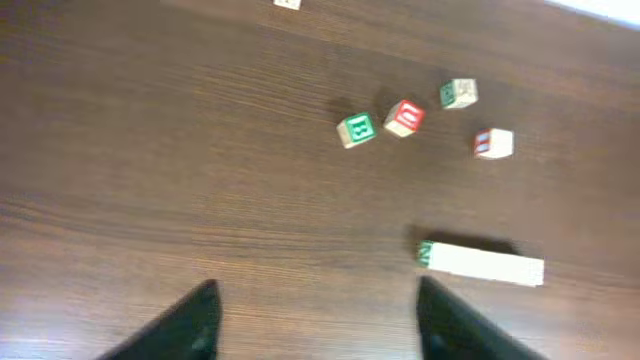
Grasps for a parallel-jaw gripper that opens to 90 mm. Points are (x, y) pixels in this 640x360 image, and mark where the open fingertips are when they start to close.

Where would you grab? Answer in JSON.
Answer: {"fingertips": [[452, 71], [454, 124]]}

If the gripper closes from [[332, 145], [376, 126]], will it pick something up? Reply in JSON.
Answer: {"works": true}

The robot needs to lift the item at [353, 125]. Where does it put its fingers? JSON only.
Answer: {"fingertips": [[353, 156], [354, 109]]}

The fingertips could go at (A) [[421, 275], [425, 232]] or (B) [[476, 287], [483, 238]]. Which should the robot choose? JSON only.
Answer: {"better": "B", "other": "off_balance"}

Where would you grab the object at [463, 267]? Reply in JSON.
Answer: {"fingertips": [[472, 283], [477, 241]]}

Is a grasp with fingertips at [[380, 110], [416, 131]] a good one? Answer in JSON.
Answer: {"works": true}

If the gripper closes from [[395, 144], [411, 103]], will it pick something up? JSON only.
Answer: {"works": true}

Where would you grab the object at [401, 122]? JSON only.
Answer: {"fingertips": [[389, 144], [405, 97]]}

